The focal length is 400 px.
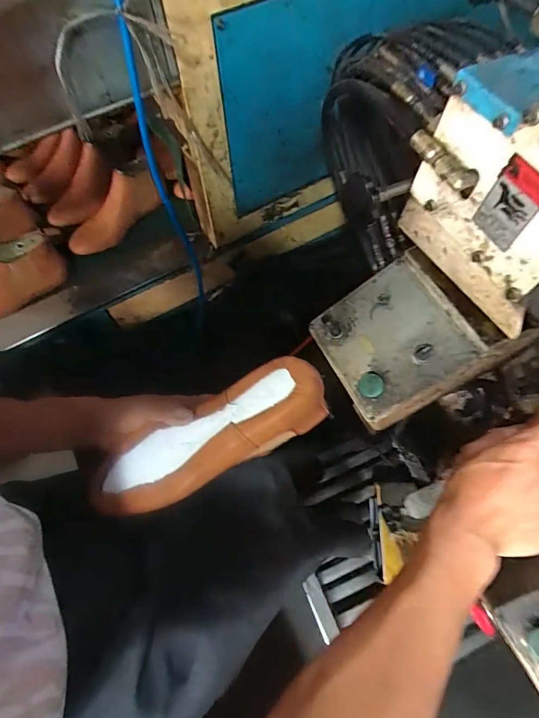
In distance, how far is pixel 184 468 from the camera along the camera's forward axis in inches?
16.65

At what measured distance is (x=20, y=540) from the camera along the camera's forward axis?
370mm

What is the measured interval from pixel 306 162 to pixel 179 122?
29.4cm

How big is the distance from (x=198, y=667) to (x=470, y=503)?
42.4cm

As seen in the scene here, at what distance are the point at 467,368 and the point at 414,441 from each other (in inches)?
21.63

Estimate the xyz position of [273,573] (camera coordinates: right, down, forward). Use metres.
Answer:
(0.006, 0.299, 0.557)

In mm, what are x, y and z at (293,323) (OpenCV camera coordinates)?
(72, -104, 1189)

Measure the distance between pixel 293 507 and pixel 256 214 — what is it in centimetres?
60.1

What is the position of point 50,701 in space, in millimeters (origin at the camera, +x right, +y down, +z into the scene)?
(-170, 266, 309)

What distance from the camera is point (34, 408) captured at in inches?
18.89

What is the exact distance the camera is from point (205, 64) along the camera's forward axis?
1.862 ft

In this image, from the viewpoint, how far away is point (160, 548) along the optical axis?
1.860 feet

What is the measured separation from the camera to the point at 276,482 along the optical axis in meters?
0.614

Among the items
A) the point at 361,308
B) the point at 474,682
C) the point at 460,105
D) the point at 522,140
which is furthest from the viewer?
the point at 474,682

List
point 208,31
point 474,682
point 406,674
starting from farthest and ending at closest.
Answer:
point 474,682
point 208,31
point 406,674

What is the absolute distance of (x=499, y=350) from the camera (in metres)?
0.664

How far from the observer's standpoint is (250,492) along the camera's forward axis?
607 mm

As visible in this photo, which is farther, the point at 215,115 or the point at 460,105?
the point at 215,115

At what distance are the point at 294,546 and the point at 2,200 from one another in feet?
3.109

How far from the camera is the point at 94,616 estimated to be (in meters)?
0.505

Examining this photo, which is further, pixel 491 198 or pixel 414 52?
pixel 414 52

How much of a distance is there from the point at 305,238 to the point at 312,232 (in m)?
0.024

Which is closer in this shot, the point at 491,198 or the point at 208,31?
the point at 491,198
